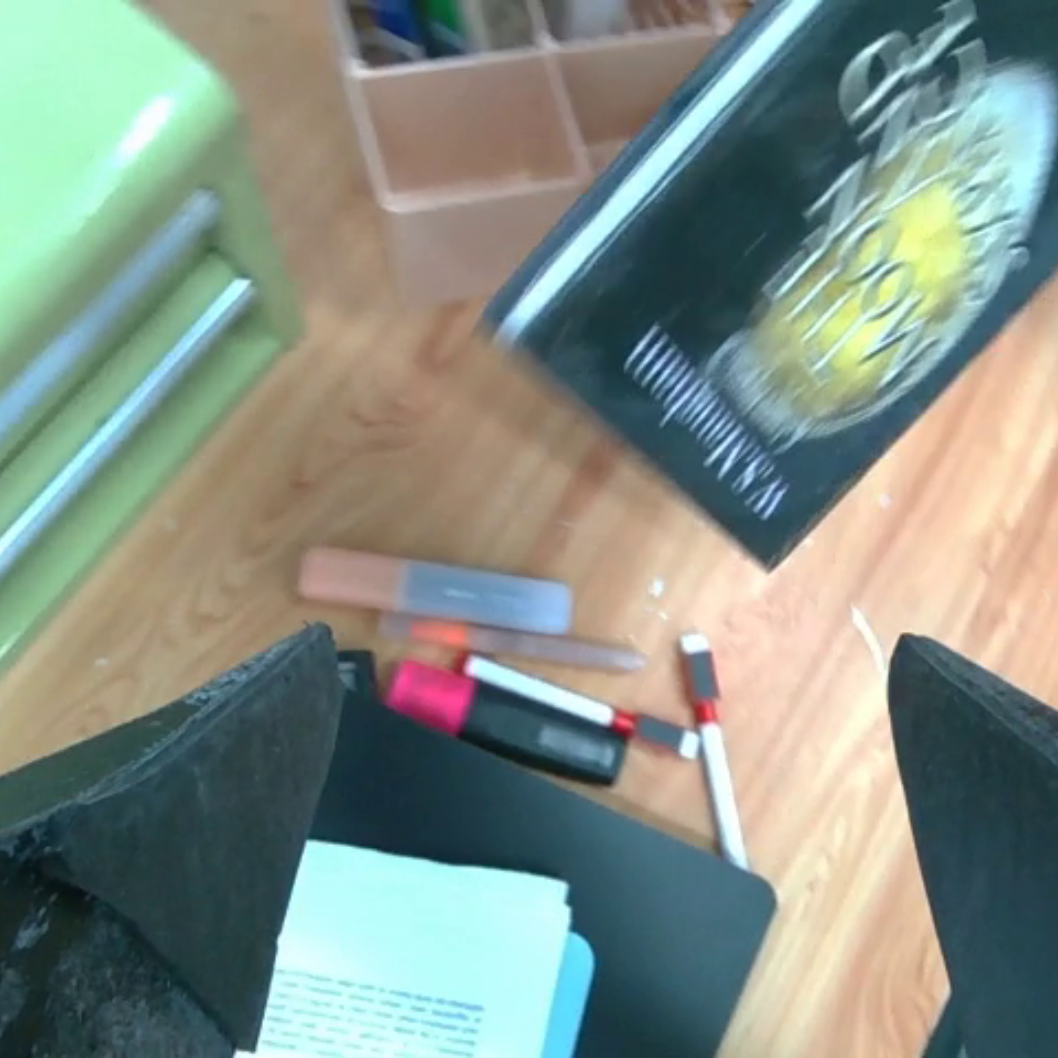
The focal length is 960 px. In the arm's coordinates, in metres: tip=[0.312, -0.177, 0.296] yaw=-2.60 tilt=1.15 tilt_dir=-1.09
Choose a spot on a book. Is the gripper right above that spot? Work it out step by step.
Book: at (895, 148)
Spot straight below the gripper: (525, 735)
Error right in the image ≈ 0.070 m
Error up in the image ≈ 0.124 m
Image right, in the arm's axes = (cos(yaw), sin(yaw)) = (cos(-2.60), sin(-2.60)) = (-0.857, -0.516)
Image up, in the arm's axes = (-sin(yaw), cos(yaw)) = (0.516, -0.857)
Move = error right × image right + error up × image up = 0.070 × (-0.857, -0.516) + 0.124 × (0.516, -0.857) = (0.004, -0.142) m
Target = tip + move = (0.312, -0.177) + (0.004, -0.142) = (0.316, -0.319) m
Length of the move = √(0.004² + (-0.142)²) = 0.142 m
Lined up (within 0.02 m)? 0.142 ≥ 0.02, so no
